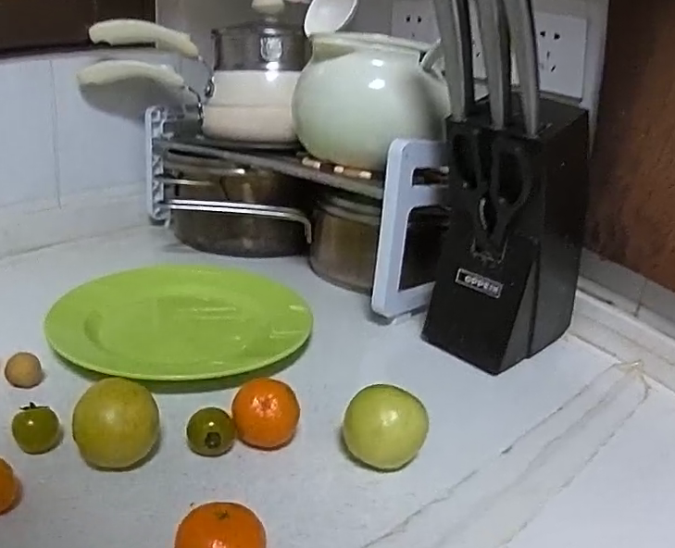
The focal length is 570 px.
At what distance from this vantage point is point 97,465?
283 millimetres

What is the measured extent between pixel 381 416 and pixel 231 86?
0.450 meters

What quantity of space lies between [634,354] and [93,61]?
70.1 centimetres

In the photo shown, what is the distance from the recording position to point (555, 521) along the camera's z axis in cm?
30.3

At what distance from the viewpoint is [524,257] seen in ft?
1.450

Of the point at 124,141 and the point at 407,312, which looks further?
the point at 124,141

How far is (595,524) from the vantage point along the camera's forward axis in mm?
306

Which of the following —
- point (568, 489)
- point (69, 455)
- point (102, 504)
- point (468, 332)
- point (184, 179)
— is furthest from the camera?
point (184, 179)

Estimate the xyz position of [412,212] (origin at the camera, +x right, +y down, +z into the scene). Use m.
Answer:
(0.067, -0.056, 0.506)

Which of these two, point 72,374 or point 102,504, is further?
point 72,374

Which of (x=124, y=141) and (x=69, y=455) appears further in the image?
(x=124, y=141)

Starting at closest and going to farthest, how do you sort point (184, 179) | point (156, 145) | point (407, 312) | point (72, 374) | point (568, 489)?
point (568, 489), point (72, 374), point (407, 312), point (184, 179), point (156, 145)

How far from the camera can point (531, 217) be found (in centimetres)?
42.4

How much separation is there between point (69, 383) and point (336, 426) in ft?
0.628

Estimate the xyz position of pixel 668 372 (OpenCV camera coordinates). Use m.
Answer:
(0.343, 0.072, 0.510)

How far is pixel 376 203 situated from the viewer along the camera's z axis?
0.559 metres

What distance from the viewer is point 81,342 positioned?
15.82 inches

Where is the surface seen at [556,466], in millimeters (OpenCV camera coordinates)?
(155, 119, 358)

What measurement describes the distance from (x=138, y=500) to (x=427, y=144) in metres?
0.363

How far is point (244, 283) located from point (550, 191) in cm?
28.9

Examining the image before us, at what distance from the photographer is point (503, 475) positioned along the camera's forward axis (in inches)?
13.34

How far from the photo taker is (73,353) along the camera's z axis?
0.378 m
